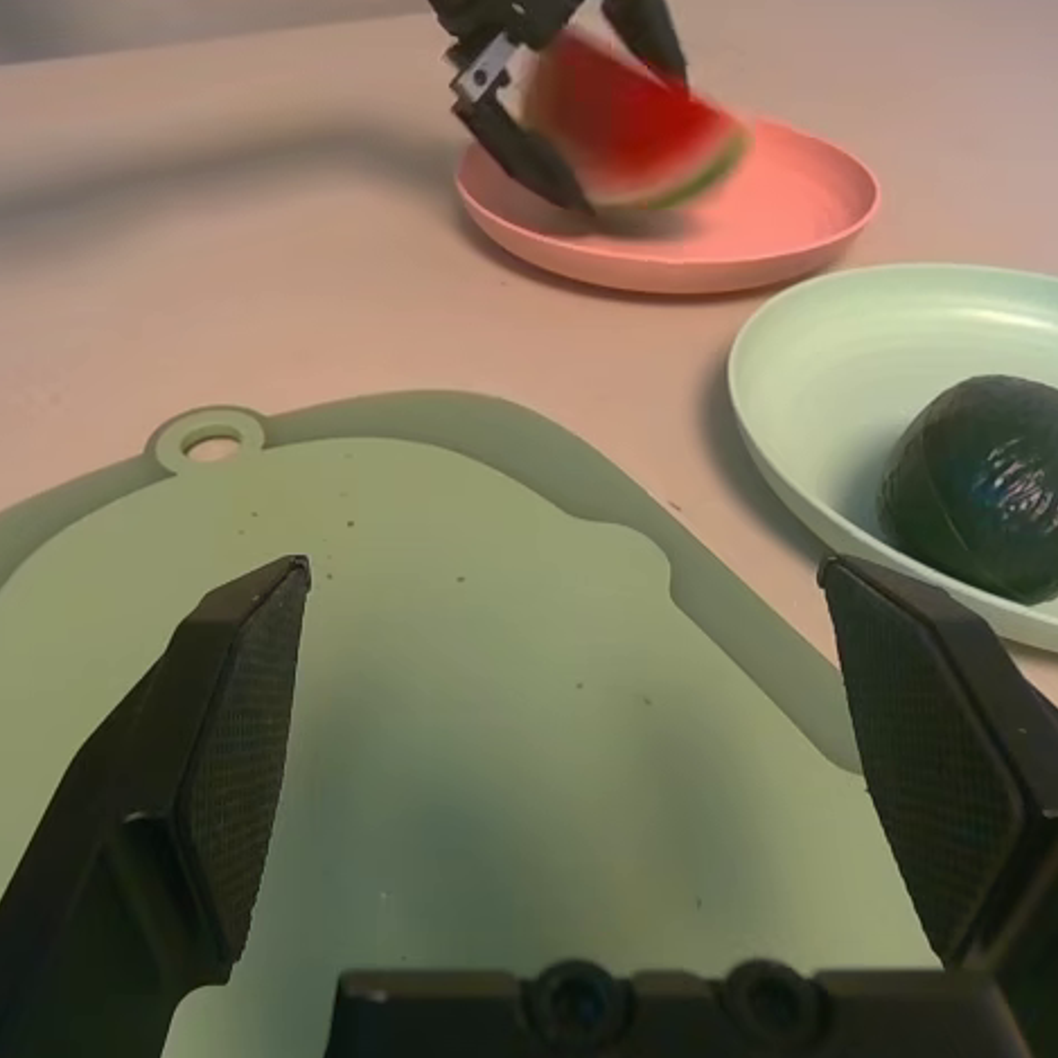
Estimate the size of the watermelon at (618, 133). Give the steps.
Real size ≈ 9.4 cm
Endpoints: (526, 88), (718, 183)
Size in the image = √((718 - 526)² + (183 - 88)²) = 214 px
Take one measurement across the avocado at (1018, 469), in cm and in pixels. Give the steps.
Real size ≈ 5.4 cm
Endpoints: (969, 584), (1054, 389)
Size in the image = √((1054 - 969)² + (584 - 389)²) = 213 px
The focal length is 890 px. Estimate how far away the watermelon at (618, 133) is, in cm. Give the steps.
Depth = focal length · real size / size in the image = 890 · 9.4 / 214 = 39.1 cm
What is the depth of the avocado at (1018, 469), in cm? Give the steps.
Depth = focal length · real size / size in the image = 890 · 5.4 / 213 = 22.6 cm
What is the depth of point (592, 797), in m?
0.192
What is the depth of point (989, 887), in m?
0.082
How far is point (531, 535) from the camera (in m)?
0.251
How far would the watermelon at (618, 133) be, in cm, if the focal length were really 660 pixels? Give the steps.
Depth = focal length · real size / size in the image = 660 · 9.4 / 214 = 29.0 cm
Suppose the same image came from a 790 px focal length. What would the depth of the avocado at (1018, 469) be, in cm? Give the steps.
Depth = focal length · real size / size in the image = 790 · 5.4 / 213 = 20.0 cm
